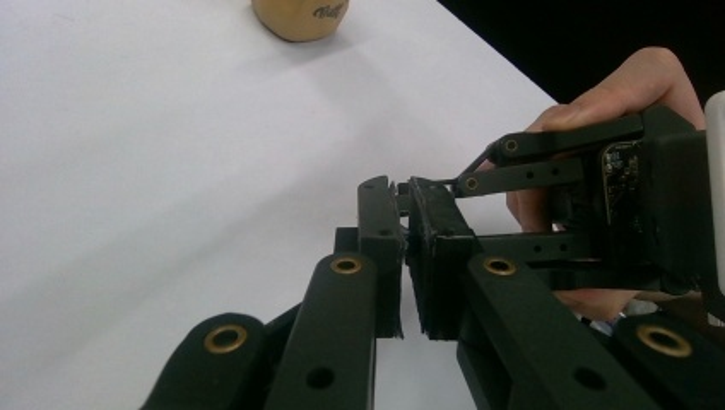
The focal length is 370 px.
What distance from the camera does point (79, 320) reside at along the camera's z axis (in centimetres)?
16.2

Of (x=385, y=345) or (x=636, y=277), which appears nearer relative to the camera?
(x=636, y=277)

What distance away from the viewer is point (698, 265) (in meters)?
0.105

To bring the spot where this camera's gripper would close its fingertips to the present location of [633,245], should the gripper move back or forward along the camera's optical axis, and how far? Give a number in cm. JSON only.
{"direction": "forward", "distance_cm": 2.4}

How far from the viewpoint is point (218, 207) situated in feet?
0.709

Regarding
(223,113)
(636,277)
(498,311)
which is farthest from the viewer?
(223,113)

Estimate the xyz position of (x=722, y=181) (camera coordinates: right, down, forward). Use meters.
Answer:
(0.090, -0.006, 0.092)

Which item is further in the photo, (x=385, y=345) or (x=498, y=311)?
(x=385, y=345)

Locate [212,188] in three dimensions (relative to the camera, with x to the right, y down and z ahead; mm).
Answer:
(-89, -10, 221)

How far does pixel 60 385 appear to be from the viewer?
0.149 m

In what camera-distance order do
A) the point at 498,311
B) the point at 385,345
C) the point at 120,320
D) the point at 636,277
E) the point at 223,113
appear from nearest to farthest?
1. the point at 498,311
2. the point at 636,277
3. the point at 120,320
4. the point at 385,345
5. the point at 223,113

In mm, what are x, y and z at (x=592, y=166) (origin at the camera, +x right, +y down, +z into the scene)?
(91, -15, 145)

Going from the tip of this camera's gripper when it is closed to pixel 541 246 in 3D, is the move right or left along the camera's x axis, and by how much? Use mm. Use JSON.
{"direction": "right", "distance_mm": 62}

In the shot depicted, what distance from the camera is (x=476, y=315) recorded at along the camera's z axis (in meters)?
0.071

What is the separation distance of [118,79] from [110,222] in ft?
0.339

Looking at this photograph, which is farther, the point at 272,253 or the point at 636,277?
the point at 272,253

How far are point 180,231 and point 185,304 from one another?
0.134 ft

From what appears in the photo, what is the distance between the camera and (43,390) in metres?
0.146

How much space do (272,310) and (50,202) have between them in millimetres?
122

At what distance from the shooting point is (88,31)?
9.54 inches

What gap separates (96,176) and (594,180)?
239 millimetres

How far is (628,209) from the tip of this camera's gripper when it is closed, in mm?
91

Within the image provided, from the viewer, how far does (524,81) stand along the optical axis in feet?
1.516

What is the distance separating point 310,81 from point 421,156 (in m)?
0.112

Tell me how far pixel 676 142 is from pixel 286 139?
8.49 inches

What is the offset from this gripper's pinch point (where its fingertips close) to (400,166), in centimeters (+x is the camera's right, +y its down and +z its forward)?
(2.1, -3.3, 18.6)

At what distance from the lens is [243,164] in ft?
0.783
